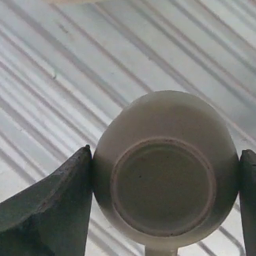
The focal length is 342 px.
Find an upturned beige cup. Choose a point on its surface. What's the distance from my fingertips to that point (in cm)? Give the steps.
Where the fingertips would meet: pixel (168, 157), depth ≈ 14.9 cm
Upturned beige cup: pixel (166, 167), depth ≈ 12.2 cm
Ahead = object depth - fingertip depth = 12.2 - 14.9 = -2.7 cm
Right of the fingertips ≈ 0.0 cm
Down from the fingertips ≈ 0.0 cm
Straight-line distance = sqrt(ahead^2 + right^2 + down^2) = sqrt((-2.7)^2 + 0.0^2 + 0.0^2) = 2.7 cm
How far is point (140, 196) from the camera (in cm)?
12.4
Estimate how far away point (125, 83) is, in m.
0.30
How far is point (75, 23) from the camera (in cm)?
30.1
